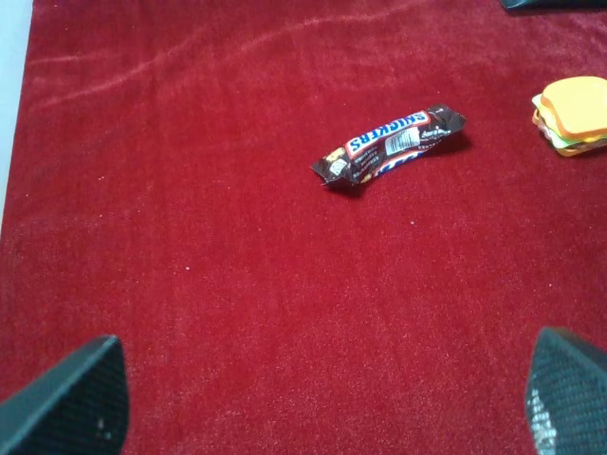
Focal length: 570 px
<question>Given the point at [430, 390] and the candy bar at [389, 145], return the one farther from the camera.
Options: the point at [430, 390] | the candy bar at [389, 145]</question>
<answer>the candy bar at [389, 145]</answer>
